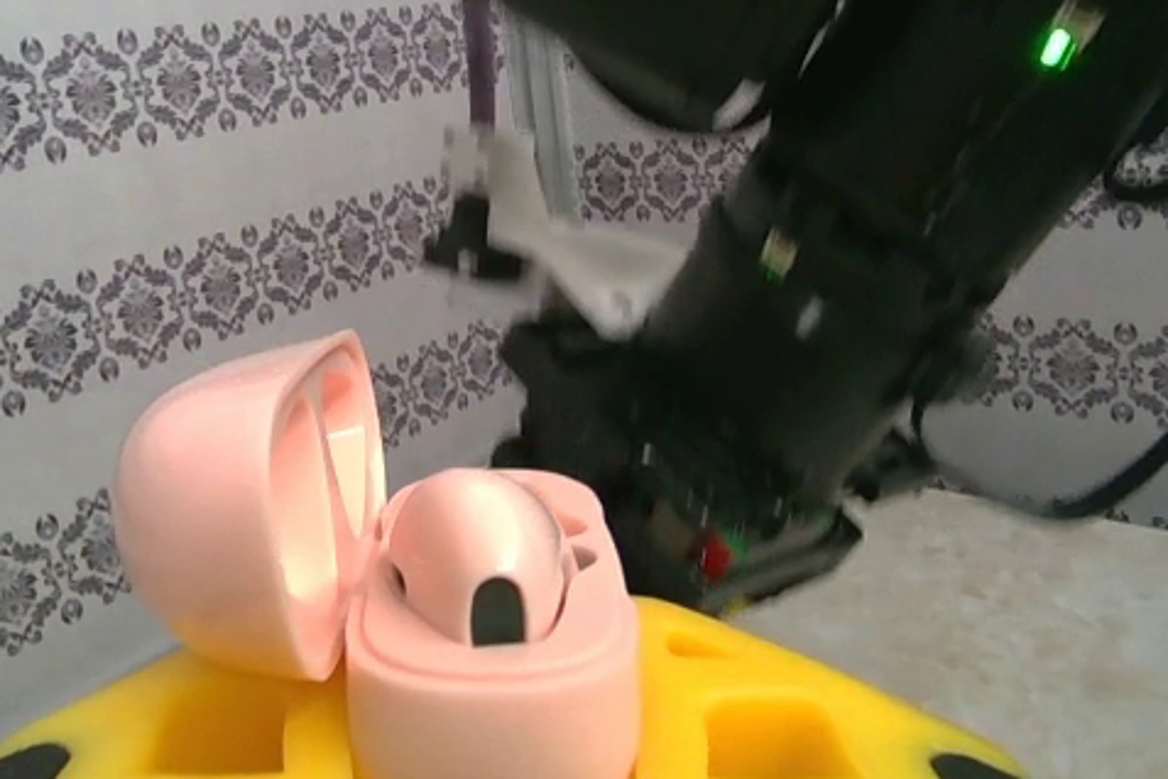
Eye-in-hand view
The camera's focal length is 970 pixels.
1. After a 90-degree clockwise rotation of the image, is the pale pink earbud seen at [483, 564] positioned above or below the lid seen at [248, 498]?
below
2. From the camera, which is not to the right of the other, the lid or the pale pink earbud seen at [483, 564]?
the lid
